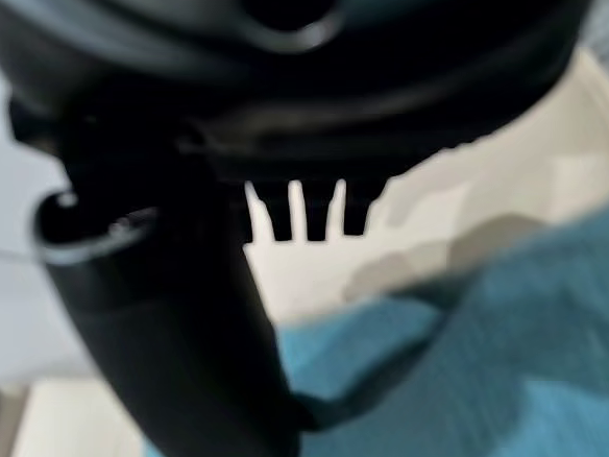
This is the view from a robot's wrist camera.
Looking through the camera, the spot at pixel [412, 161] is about 7.2 centimeters away.
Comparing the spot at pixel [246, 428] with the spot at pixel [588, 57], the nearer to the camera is the spot at pixel [246, 428].
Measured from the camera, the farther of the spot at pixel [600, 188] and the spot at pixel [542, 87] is the spot at pixel [600, 188].
